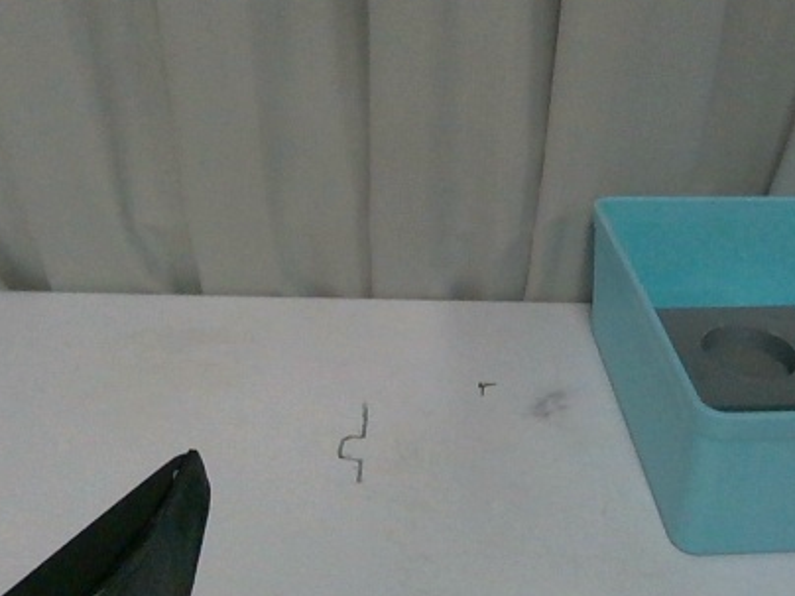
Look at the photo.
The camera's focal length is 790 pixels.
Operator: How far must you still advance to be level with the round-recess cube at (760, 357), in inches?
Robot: 11.1 inches.
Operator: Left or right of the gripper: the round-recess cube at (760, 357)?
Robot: Right.
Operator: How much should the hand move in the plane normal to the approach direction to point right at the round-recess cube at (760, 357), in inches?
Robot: Right by 6.7 inches; down by 7.0 inches.
